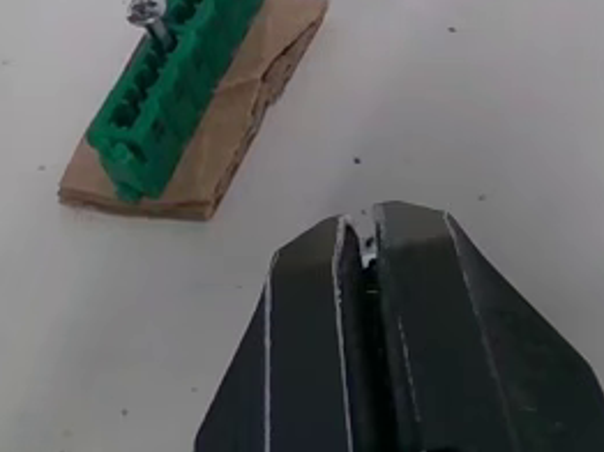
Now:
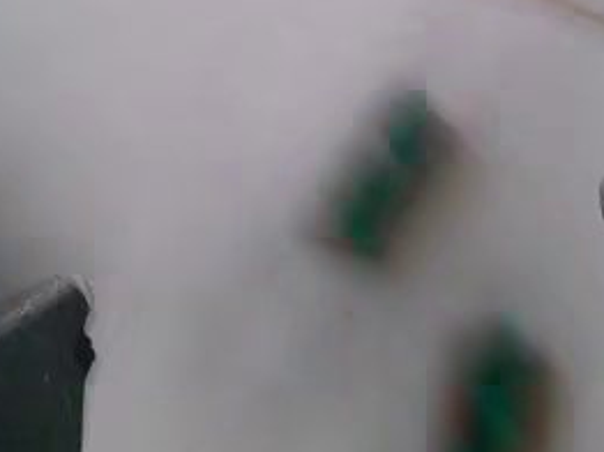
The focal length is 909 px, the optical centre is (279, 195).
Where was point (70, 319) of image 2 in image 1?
on the gripper
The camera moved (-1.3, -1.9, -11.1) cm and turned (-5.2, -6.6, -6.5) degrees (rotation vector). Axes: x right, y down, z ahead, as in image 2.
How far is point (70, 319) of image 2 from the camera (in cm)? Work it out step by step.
In image 1: it moves with the camera, so can't triangulate
Estimated depth ≈ 10.1 cm
